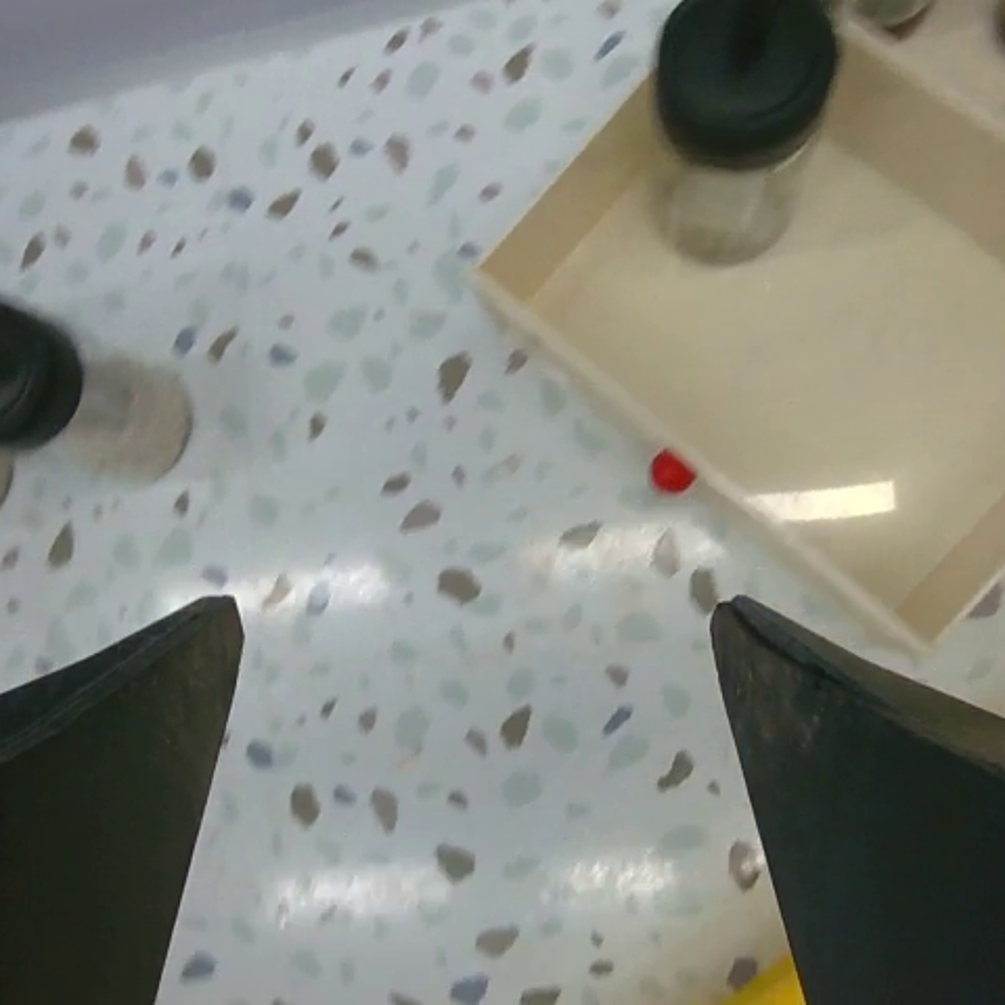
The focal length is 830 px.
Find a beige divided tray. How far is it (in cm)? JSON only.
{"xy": [897, 386], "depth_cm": 35.9}
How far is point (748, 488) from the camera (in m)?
0.368
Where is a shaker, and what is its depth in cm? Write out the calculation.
Location: (744, 74)
Endpoints: (662, 131), (815, 131)
Apparent size = 815 − 662 = 153 px
Physical size ≈ 5.1 cm
Distance = focal length × physical size / apparent size = 830 × 5.1 / 153 = 27.7 cm
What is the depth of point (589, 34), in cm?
41.0
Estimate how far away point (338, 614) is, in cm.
40.3
